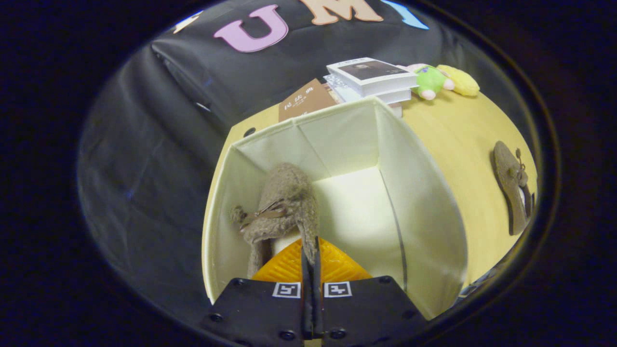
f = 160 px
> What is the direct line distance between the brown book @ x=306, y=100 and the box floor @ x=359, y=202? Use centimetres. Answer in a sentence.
The direct distance between the brown book @ x=306, y=100 and the box floor @ x=359, y=202 works out to 33.5 cm.
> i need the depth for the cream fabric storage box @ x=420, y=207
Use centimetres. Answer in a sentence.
In this image, the depth of the cream fabric storage box @ x=420, y=207 is roughly 12.0 cm.
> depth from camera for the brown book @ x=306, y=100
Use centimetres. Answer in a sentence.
The estimated depth of the brown book @ x=306, y=100 from the camera is 38.5 cm.
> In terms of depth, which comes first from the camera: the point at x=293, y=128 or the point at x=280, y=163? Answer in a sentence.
Comparing the point at x=293, y=128 with the point at x=280, y=163, the nearer to the camera is the point at x=293, y=128.
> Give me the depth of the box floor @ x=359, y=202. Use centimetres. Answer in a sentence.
The image puts the box floor @ x=359, y=202 at a depth of 25.8 cm.
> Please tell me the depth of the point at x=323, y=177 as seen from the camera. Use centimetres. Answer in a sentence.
The point at x=323, y=177 is at a depth of 29.6 cm.
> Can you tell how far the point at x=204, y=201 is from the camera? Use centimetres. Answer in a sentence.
The z-distance from the camera to the point at x=204, y=201 is 53.9 cm.
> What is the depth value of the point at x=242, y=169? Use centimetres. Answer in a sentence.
Relative to the camera, the point at x=242, y=169 sits at a depth of 19.7 cm.
